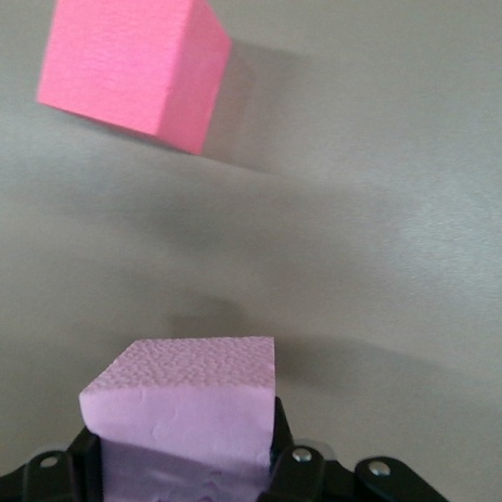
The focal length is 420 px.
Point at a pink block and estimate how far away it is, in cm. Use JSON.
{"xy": [136, 65], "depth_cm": 16.8}
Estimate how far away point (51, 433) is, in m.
0.267
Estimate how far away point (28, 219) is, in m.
0.257
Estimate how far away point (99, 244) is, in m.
0.246
